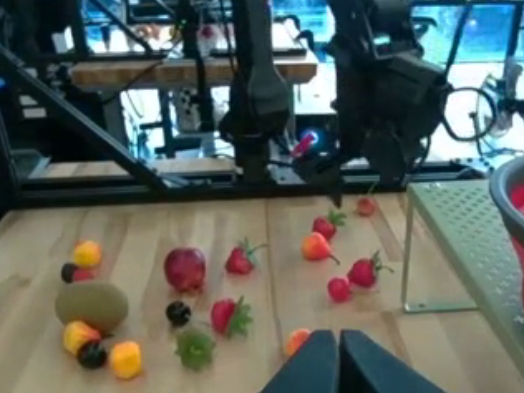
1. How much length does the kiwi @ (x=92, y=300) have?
67 mm
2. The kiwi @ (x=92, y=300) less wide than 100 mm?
Yep
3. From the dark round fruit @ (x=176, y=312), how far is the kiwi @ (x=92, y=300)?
80 mm
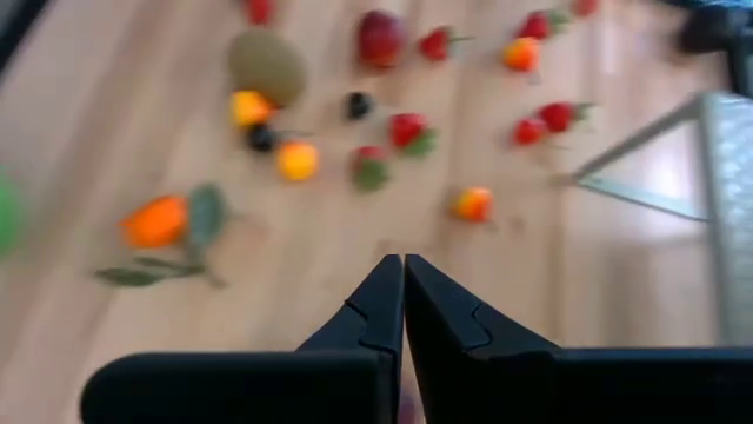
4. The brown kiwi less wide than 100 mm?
Yep
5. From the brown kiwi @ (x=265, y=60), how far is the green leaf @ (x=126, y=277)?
193 mm
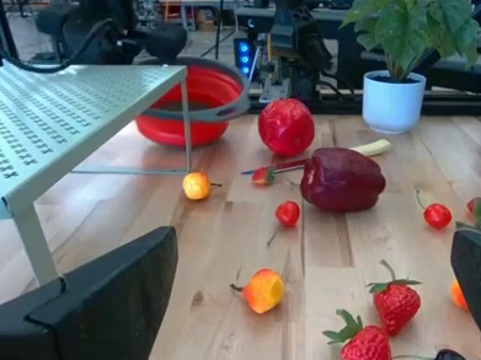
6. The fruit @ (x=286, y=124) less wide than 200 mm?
Yep
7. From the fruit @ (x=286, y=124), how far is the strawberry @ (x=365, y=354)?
345 mm
